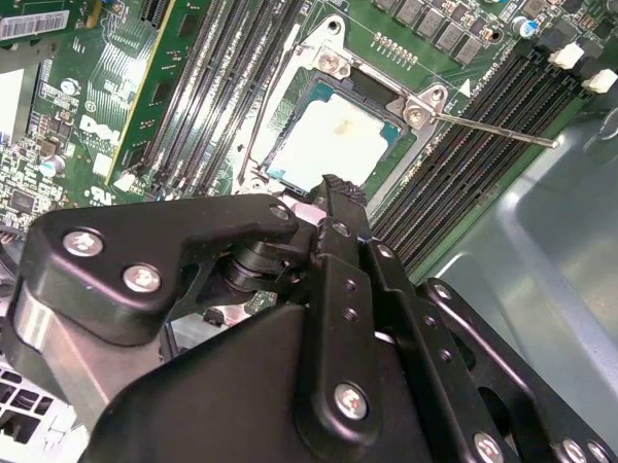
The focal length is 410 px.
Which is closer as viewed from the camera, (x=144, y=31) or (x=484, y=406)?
(x=484, y=406)

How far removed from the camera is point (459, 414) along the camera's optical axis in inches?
2.79

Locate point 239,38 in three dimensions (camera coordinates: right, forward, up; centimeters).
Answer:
(-3.0, 17.4, 8.3)

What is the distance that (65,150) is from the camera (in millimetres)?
206

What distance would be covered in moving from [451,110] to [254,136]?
9.3cm

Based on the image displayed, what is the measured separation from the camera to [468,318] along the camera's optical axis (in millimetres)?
111

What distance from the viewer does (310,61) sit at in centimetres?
17.8

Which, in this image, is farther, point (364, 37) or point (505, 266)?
point (505, 266)

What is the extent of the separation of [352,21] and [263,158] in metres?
0.07

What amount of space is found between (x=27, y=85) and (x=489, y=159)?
222 millimetres

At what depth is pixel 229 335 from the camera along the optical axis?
0.237 ft

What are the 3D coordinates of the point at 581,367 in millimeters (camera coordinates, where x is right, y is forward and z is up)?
(95, 142, -48)

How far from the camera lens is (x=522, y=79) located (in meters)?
0.18

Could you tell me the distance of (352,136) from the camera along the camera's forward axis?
0.19 meters

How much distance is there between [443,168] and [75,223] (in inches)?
6.89

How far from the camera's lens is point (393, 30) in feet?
0.56

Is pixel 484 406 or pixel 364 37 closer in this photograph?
pixel 484 406
